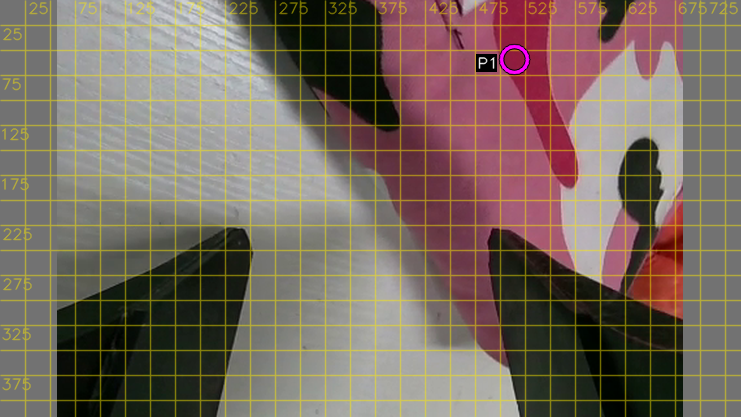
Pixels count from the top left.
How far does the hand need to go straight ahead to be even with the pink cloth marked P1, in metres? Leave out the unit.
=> 0.050
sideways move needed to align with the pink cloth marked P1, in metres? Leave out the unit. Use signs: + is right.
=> +0.046
